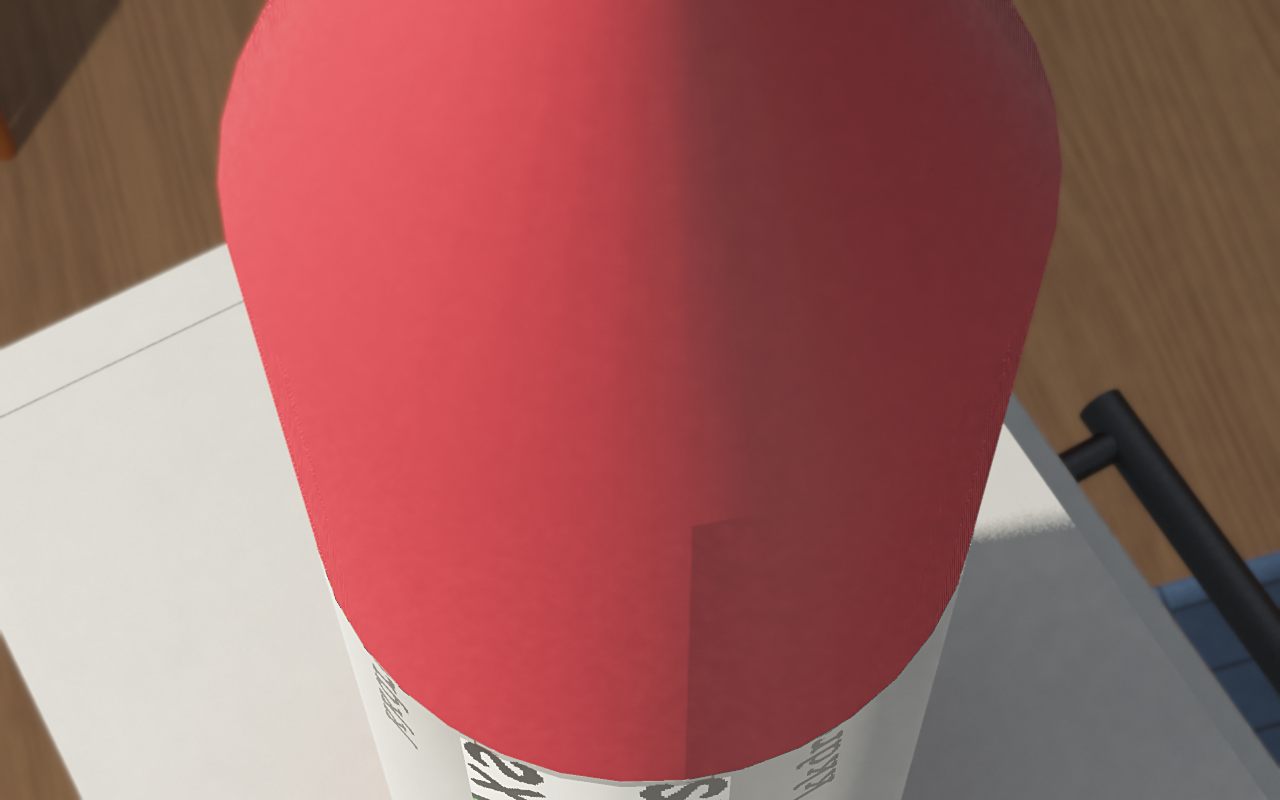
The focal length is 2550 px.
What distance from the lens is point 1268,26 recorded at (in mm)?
2064

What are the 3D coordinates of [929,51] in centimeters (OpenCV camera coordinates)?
(2.7, -3.2, 23.6)

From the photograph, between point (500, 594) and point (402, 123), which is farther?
point (500, 594)

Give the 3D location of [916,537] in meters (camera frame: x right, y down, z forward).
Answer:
(0.030, 0.015, 0.278)

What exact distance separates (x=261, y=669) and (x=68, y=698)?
0.037 m

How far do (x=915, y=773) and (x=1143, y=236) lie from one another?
5.084 ft

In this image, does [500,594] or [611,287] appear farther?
[500,594]

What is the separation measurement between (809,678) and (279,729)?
0.683 ft

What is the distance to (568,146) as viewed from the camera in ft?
0.730

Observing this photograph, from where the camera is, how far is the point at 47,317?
6.399ft

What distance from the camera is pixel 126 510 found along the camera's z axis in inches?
19.79

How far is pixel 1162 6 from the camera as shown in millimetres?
2074

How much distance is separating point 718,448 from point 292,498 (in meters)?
0.273

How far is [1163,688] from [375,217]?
28.6 centimetres

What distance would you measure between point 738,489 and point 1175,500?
0.330m

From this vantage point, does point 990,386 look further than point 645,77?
Yes

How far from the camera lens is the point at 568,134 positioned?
0.728 feet

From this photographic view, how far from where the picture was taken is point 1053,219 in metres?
0.260

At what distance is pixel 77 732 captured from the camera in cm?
48.2

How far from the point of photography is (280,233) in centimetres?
25.0

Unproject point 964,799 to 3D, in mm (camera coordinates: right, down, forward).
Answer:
(61, 75, 475)
